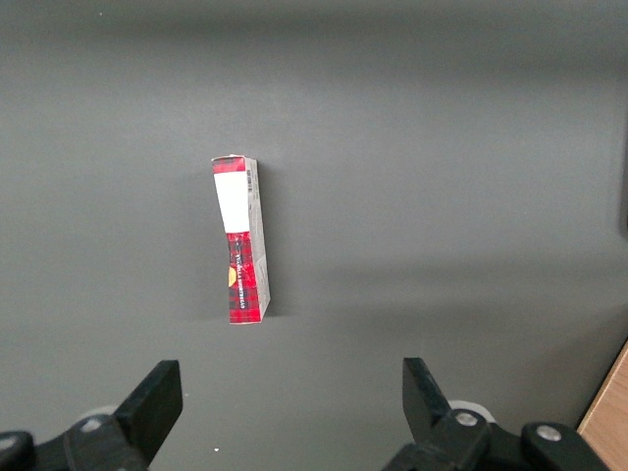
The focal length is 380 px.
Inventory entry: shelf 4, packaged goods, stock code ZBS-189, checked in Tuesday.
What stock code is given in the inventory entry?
The stock code is ZBS-189.
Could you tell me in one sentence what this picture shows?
A slim red and white box with a plaid pattern lies on a plain grey surface, with two black gripper fingers at the bottom and a wood-coloured corner at the lower right.
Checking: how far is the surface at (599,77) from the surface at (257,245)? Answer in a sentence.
The surface at (257,245) lies at a distance from the surface at (599,77) of about 49.5 centimetres.
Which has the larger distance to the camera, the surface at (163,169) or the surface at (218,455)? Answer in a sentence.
When the surface at (163,169) and the surface at (218,455) are compared by camera distance, the farther is the surface at (218,455).
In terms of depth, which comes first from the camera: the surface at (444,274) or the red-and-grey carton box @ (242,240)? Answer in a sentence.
Of the surface at (444,274) and the red-and-grey carton box @ (242,240), the shallower in depth is the red-and-grey carton box @ (242,240).
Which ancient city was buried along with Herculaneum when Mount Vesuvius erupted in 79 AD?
Pompeii
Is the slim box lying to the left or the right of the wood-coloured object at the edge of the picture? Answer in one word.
Left
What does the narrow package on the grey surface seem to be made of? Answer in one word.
Cardboard
